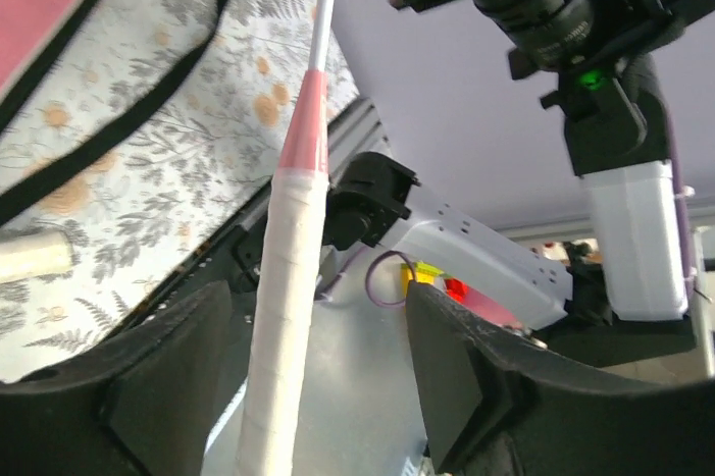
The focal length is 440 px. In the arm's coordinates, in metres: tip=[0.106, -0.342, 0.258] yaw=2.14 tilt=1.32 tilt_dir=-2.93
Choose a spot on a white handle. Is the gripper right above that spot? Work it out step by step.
White handle: pixel (285, 293)
Spot straight below the gripper: (20, 321)
Gap right in the picture ~ 0.020 m
Gap up in the picture ~ 0.005 m
Picture right, in the arm's axes = (cos(yaw), sin(yaw)) = (cos(2.14), sin(2.14)) = (-0.539, 0.842)
Picture up, in the arm's axes = (-sin(yaw), cos(yaw)) = (-0.842, -0.539)
Move = gap right * picture right + gap up * picture up = 0.020 * (-0.539, 0.842) + 0.005 * (-0.842, -0.539) = (-0.015, 0.014) m
Goal = tip + move = (0.106, -0.342) + (-0.015, 0.014) = (0.091, -0.328) m
Distance to move = sqrt((-0.015)**2 + 0.014**2) = 0.021 m
Lined up (within 0.02 m)? 0.021 >= 0.02, so no
